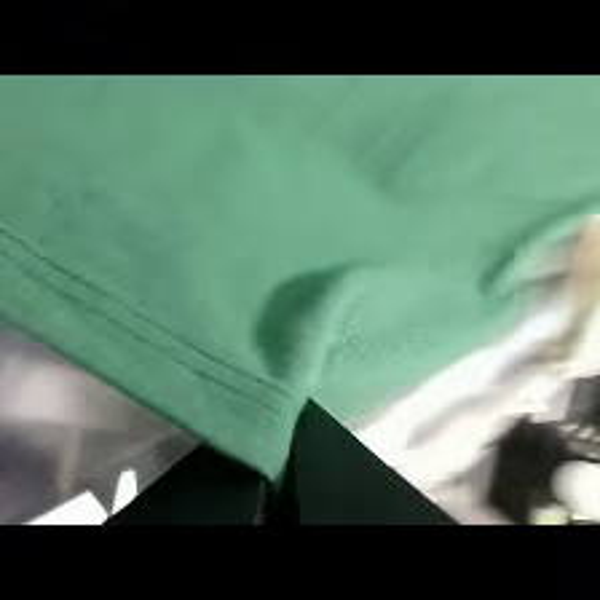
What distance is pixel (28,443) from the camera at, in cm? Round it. 30 cm.
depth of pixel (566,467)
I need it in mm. 682 mm.
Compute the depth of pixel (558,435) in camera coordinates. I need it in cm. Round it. 72 cm.
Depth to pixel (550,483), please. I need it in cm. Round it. 69 cm.
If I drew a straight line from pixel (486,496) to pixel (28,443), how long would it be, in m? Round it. 0.60 m.
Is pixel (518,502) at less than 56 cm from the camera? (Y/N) N.
